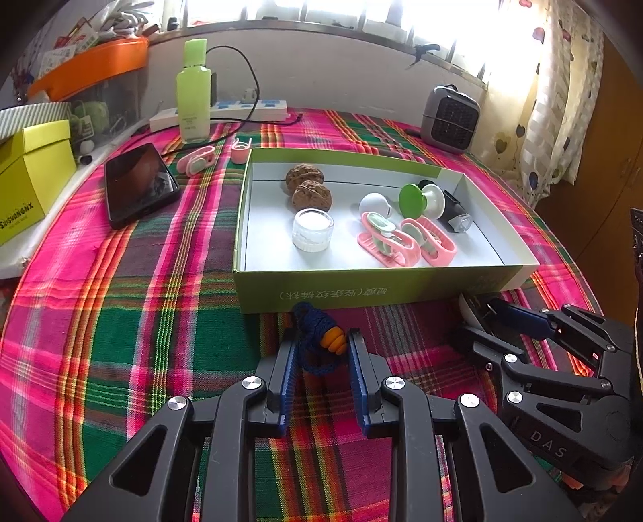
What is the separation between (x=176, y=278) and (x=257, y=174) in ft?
0.413

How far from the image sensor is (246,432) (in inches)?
2.27

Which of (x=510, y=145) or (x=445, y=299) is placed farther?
(x=510, y=145)

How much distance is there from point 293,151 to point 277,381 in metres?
0.194

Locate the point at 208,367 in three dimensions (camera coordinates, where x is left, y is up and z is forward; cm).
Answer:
(5.8, -4.8, 11.1)

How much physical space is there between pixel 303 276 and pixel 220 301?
5.8 centimetres

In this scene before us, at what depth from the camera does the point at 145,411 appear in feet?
0.287

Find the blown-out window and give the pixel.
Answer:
(361, 15)

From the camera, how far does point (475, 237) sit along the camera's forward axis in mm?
220

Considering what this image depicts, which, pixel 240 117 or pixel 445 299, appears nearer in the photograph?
pixel 445 299

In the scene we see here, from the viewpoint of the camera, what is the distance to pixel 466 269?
0.439 feet

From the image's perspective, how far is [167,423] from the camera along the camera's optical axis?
0.174ft

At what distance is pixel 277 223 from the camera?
184 millimetres

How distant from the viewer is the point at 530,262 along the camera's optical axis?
0.167 metres

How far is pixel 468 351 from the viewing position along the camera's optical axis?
0.416ft

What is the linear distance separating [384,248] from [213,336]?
4.85 inches

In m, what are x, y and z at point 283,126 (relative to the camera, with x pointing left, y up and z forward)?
(0.061, 0.239, 0.349)

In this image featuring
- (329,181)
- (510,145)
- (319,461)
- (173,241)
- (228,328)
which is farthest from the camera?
(510,145)
